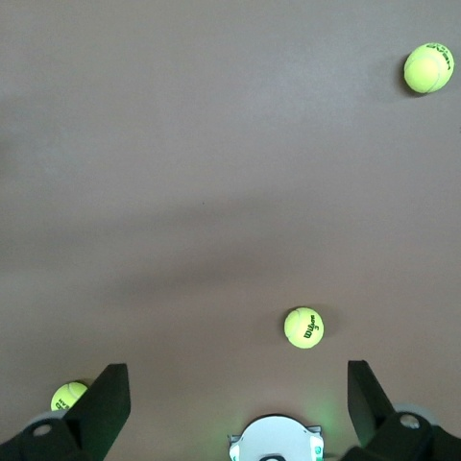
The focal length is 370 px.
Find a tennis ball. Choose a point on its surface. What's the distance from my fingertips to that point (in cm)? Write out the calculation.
Where the fingertips would meet: pixel (238, 367), depth ≈ 16.4 cm
Tennis ball: pixel (428, 66), depth ≈ 51.4 cm
Forward = object depth - fingertip depth = 51.4 - 16.4 = 35.0 cm
Right of the fingertips ≈ 24.2 cm
Down from the fingertips ≈ -29.0 cm
Distance = √(forward² + right² + down²) = √(35.0² + 24.2² + (-29.0)²) = 51.5 cm
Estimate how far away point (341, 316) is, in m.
0.677
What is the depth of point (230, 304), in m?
0.676
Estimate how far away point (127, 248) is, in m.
0.652
